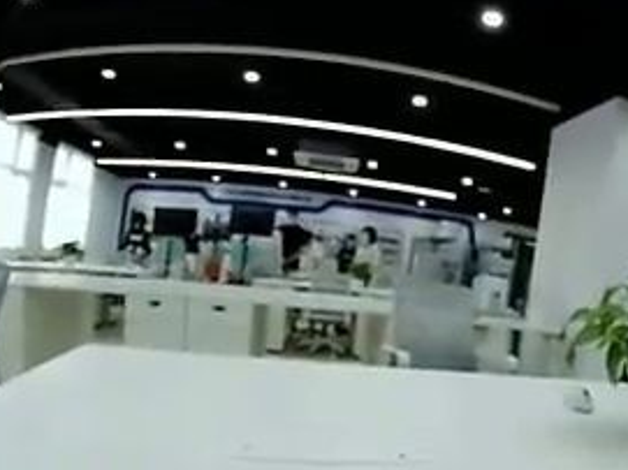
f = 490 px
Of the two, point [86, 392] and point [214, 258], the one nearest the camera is point [86, 392].
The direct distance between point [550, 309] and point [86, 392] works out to 10.4 ft.
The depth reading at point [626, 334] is 2.1 ft.
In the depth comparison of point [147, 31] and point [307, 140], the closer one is point [147, 31].
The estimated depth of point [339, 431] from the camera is 2.1 ft.
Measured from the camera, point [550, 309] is 10.3 ft away.
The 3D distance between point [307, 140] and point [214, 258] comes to 5.4 ft.
